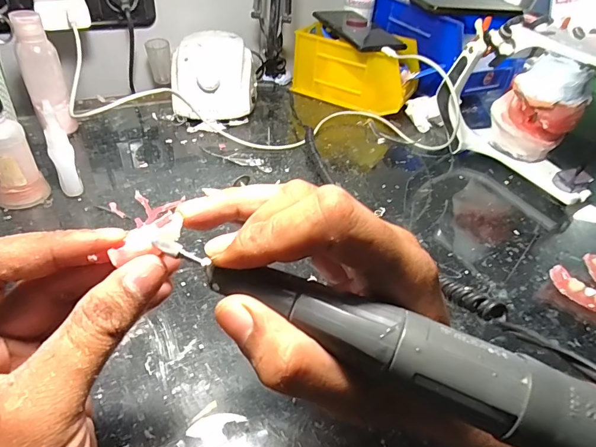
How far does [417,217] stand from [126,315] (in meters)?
0.31

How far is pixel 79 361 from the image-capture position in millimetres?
135

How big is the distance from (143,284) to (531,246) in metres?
0.37

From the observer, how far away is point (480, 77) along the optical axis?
603mm

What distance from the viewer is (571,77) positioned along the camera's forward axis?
395 mm

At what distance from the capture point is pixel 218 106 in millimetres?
497

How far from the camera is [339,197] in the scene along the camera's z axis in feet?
0.42

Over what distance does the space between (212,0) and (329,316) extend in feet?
1.88

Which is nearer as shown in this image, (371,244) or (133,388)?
(371,244)

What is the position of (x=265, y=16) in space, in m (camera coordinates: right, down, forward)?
(-0.045, -0.284, 0.547)

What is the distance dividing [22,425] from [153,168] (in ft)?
1.11

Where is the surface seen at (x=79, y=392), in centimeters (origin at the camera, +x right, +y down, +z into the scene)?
(-7.3, 5.6, 13.3)

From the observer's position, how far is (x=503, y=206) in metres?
0.49

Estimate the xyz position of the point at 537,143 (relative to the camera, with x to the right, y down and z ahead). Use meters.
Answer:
(0.269, -0.089, 0.448)

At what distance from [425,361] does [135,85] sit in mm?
578

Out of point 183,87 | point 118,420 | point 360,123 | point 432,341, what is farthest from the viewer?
point 360,123

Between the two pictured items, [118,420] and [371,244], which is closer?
[371,244]

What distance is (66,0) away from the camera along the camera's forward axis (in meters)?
0.44

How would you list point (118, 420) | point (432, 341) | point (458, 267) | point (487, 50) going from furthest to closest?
point (487, 50) > point (458, 267) > point (118, 420) > point (432, 341)

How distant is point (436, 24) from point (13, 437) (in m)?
0.64

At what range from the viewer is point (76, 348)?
0.449 ft

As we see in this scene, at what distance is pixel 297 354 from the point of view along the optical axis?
0.425 ft

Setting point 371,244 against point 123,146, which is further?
point 123,146
